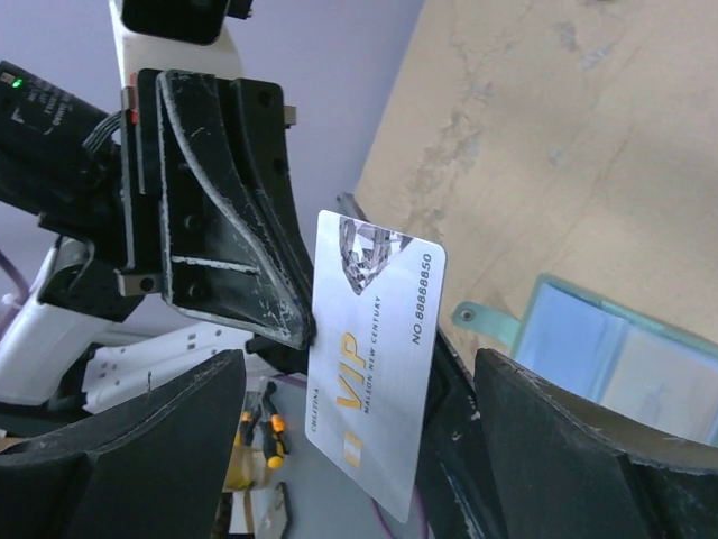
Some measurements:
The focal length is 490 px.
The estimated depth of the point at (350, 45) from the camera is 619 mm.
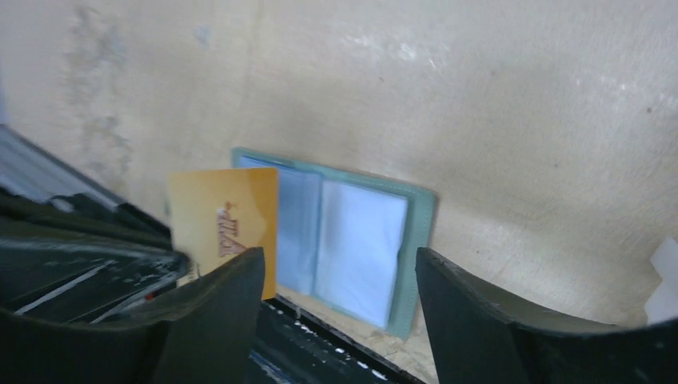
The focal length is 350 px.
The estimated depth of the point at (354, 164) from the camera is 226 mm.
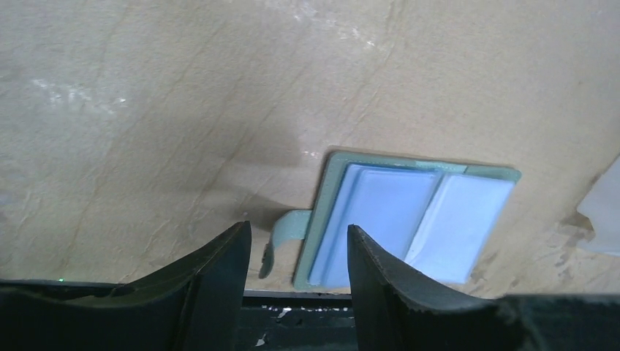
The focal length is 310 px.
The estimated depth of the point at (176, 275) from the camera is 84 mm.
